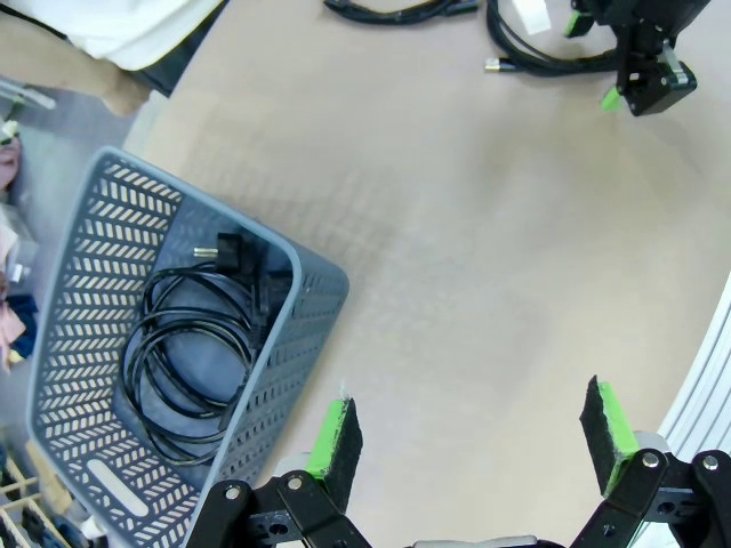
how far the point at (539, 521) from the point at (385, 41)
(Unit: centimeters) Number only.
46.5
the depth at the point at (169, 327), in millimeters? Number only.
367
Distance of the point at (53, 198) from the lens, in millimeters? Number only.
1761
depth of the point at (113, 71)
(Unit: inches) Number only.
17.0
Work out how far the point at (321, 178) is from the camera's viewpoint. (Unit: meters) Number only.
0.361
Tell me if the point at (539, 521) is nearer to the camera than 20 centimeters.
No
